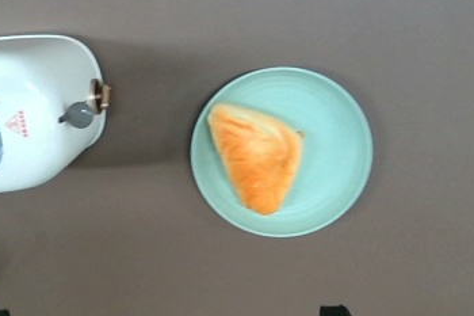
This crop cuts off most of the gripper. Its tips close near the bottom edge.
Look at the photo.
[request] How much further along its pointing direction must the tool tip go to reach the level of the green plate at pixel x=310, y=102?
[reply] 0.43 metres
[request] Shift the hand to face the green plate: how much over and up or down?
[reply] 0.13 metres to the right; 0.02 metres up
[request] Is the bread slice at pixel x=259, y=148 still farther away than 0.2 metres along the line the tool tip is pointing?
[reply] yes
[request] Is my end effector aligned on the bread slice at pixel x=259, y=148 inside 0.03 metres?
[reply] no
